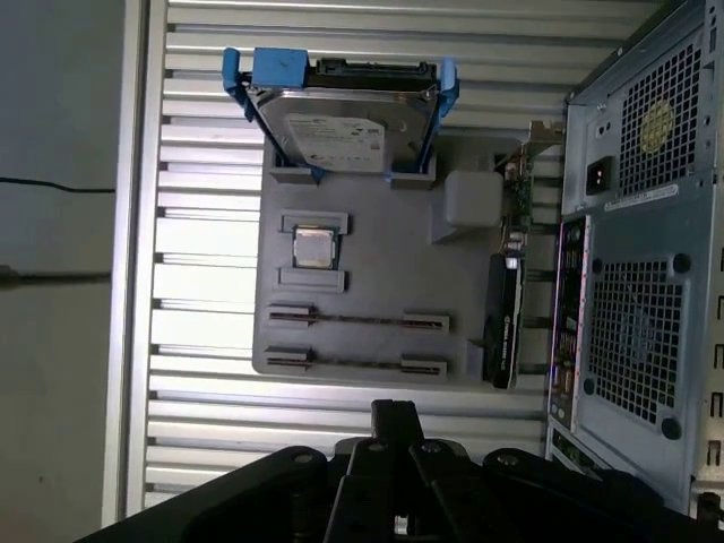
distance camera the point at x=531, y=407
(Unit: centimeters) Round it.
37 centimeters
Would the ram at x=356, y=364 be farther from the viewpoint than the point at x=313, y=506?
Yep
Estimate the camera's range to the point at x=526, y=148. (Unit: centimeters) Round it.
27 centimeters
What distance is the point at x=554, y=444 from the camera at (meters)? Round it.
0.35 meters
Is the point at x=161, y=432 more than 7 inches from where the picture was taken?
Yep
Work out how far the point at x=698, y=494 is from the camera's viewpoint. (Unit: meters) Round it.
0.20 meters
